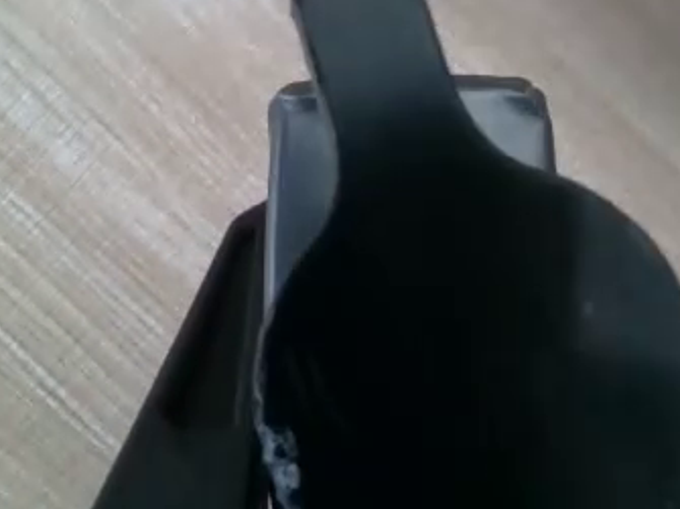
In this photo, does the spot at pixel (x=504, y=37) lie less than 5.8 inches from the point the shot was taken from?
[1] Yes
[2] No
Answer: [2]
Please tell me the depth of the spot at pixel (x=630, y=92) as seen from the camera.
[1] 14.3 inches
[2] 22.8 inches
[3] 5.7 inches
[4] 9.0 inches
Answer: [4]
Tell me the distance from the camera to the spot at pixel (x=163, y=102).
[1] 5.6 inches
[2] 13.4 inches
[3] 8.6 inches
[4] 20.7 inches
Answer: [3]
Depth estimate for the spot at pixel (x=108, y=19), please.
[1] 12.8 inches
[2] 18.8 inches
[3] 8.6 inches
Answer: [3]
